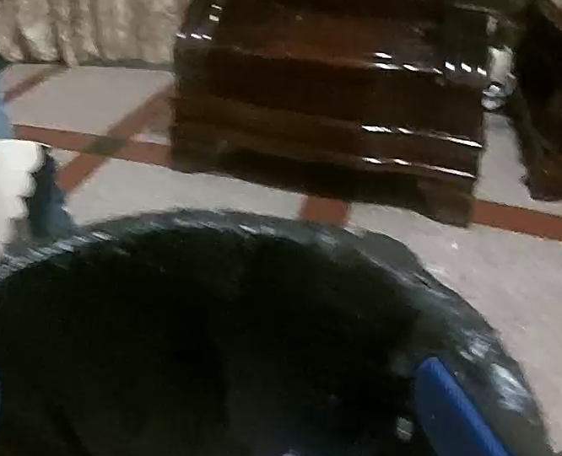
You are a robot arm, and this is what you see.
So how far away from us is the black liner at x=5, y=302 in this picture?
roughly 28.0 cm
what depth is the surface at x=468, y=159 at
roughly 112.2 cm
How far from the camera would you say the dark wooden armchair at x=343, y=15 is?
roughly 152.1 cm
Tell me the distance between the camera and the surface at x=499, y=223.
roughly 122.3 cm
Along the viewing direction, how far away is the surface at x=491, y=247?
roughly 114.8 cm
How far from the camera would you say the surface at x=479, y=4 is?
roughly 93.8 cm
